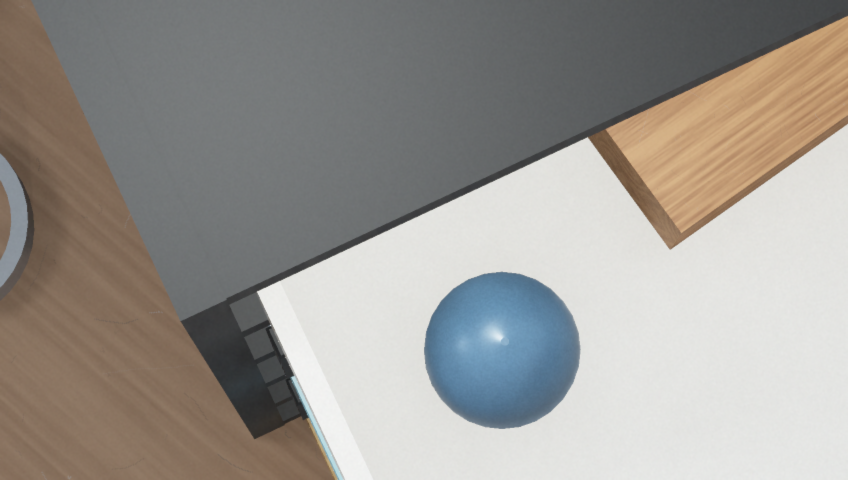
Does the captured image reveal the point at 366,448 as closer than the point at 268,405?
Yes

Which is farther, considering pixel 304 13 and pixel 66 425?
pixel 66 425

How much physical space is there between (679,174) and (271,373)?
26.7 centimetres

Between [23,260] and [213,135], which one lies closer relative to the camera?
[213,135]

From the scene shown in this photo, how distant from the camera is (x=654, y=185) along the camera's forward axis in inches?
36.81

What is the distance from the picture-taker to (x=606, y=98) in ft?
2.925

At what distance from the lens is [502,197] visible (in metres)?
0.974

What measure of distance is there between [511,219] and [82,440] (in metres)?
0.422

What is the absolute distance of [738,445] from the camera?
3.156 ft

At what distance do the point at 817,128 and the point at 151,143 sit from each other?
221mm

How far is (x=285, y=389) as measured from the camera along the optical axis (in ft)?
4.050

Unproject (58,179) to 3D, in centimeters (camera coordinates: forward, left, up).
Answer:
(135.3, 17.4, 2.9)

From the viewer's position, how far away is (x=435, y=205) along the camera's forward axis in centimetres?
89.6

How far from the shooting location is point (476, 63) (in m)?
0.893

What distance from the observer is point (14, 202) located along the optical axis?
1327 millimetres

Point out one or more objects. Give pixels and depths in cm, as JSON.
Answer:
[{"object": "ball", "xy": [502, 350], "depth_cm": 91.4}]

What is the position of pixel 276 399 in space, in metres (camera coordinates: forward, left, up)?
(1.234, 0.064, -0.069)

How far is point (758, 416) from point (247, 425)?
35.6cm
